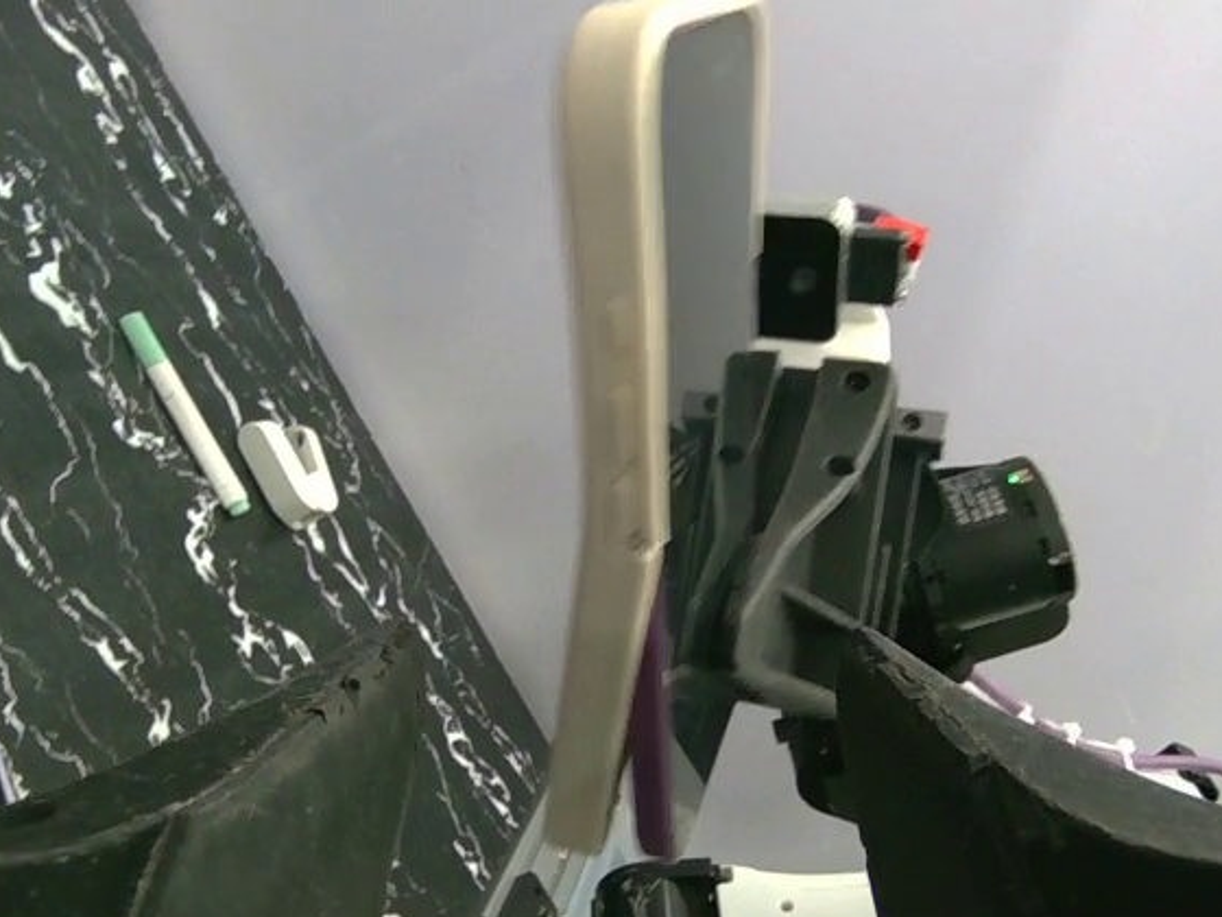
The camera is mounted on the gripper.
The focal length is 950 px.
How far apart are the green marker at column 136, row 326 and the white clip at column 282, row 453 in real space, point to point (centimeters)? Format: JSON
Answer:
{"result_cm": 10.3}
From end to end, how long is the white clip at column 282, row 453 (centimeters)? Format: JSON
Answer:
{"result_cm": 6.6}
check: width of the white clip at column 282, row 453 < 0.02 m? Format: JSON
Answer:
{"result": false}
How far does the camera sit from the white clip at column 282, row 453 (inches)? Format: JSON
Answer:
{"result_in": 22.1}
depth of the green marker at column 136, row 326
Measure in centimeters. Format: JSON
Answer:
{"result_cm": 51.1}
